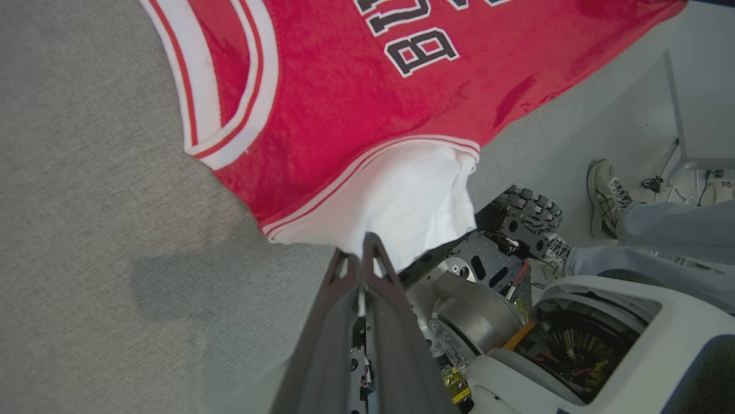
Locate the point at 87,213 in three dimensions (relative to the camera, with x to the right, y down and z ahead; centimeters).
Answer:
(-14.6, -0.2, 14.0)

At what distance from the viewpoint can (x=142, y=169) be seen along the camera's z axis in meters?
0.14

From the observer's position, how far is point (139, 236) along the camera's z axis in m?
0.15

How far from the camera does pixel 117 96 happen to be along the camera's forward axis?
0.447 feet

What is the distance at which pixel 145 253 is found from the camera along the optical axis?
15.3 centimetres

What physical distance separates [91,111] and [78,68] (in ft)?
0.07

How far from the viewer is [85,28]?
0.418 feet

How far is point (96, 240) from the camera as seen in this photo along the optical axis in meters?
0.14

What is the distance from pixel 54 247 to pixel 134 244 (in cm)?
3.8

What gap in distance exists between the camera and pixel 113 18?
12.9cm

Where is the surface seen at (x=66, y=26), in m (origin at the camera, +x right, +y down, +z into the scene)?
(-0.148, -0.094, 0.126)

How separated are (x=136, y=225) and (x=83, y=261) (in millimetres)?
33

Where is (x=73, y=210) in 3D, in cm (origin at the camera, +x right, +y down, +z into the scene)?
(-15.2, -0.4, 13.8)

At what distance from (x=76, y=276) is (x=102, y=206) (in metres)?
0.04

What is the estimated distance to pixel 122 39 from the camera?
13.3cm

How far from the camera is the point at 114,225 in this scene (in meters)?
0.14

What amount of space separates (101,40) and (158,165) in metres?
0.06

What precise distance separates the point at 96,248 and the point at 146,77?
9.4cm
